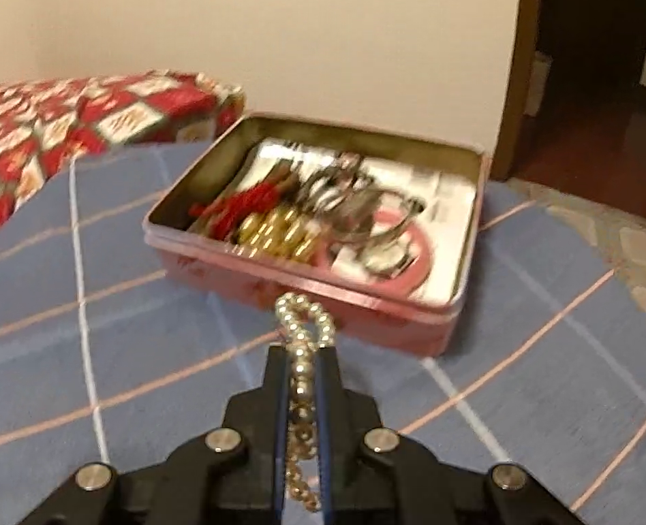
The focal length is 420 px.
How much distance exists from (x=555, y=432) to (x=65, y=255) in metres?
0.356

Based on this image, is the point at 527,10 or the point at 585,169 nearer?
the point at 527,10

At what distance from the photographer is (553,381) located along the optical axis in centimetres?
20.0

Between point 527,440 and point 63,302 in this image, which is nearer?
point 527,440

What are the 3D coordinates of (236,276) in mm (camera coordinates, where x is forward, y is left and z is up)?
(236, 50, -8)

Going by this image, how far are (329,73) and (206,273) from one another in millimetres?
1276

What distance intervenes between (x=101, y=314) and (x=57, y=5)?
6.747 feet

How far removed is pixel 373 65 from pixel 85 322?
1271 mm

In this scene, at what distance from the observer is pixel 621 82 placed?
6.839 feet

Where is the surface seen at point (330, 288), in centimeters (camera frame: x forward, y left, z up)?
(21.2, -0.4, -1.3)

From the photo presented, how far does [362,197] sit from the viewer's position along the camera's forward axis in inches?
11.81

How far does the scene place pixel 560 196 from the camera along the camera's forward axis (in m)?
1.314

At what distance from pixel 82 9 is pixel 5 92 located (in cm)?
107.9

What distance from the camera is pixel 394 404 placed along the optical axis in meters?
0.205

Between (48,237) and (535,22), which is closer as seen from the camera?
(48,237)

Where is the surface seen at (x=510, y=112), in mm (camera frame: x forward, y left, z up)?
(1200, -615, 480)

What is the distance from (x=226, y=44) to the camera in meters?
1.378

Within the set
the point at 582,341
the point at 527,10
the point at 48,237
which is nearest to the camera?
the point at 582,341

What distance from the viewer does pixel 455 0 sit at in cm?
101.3

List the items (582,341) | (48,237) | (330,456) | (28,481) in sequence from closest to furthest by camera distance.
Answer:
(330,456) → (28,481) → (582,341) → (48,237)

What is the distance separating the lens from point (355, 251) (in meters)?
0.269

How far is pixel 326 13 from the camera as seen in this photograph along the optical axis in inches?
46.55
